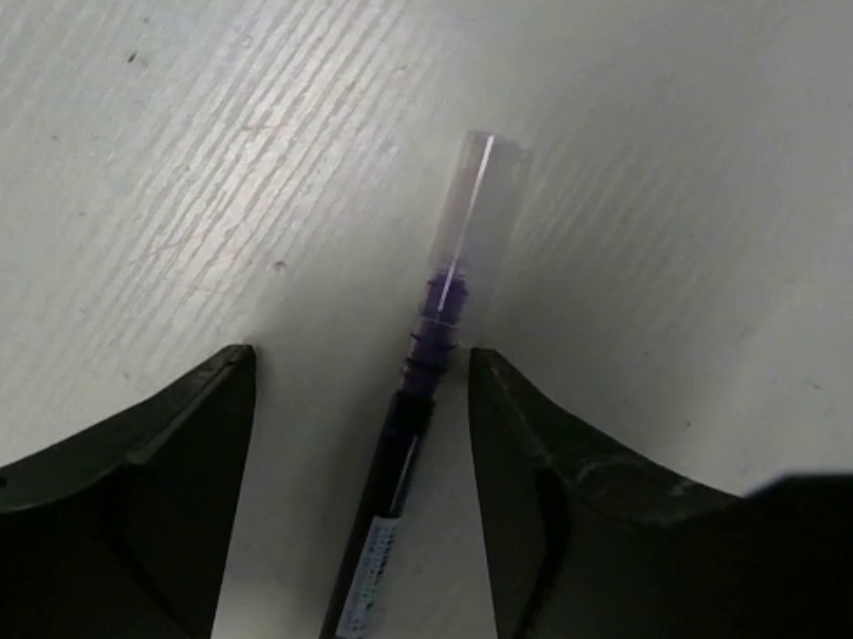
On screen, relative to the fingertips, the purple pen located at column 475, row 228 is higher.
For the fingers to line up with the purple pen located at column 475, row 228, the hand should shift 0.025 m right.
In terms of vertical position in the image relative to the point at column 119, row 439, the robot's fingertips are further up.
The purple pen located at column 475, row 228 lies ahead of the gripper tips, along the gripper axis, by 0.022 m.
